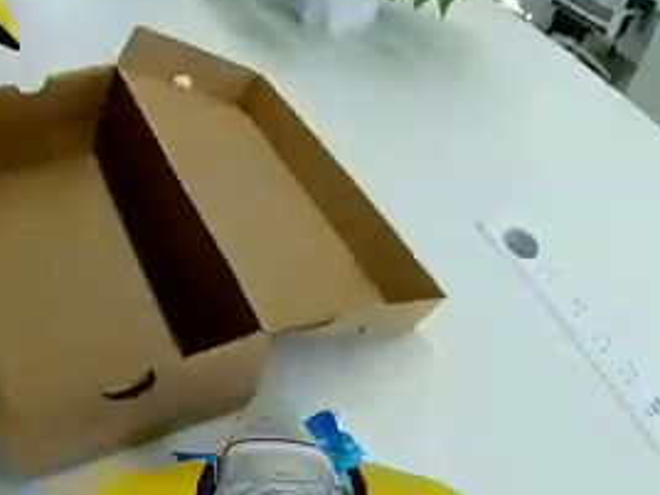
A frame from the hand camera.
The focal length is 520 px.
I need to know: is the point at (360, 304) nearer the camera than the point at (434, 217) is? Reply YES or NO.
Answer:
YES
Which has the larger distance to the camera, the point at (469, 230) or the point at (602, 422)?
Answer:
the point at (469, 230)
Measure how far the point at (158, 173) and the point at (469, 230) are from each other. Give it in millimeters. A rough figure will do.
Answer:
298 millimetres
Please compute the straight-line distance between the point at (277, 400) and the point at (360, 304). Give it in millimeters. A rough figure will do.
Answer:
89 millimetres
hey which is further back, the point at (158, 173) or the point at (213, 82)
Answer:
the point at (213, 82)
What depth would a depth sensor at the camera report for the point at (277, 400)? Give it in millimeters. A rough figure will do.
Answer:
336 millimetres
